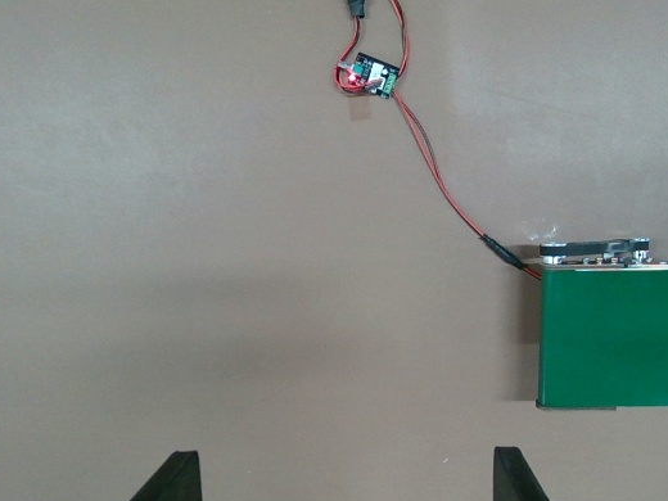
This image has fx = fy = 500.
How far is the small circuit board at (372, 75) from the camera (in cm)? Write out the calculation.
Actual size ≈ 5.0 cm
Opposite edges: (351, 66), (394, 84)
Apparent size = sqrt((394 - 351)^2 + (84 - 66)^2) = 47 px
Distance = focal length * actual size / apparent size = 500 * 5.0 / 47 = 53.2 cm
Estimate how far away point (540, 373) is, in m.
0.535
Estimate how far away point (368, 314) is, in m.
0.594
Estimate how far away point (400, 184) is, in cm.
56.7
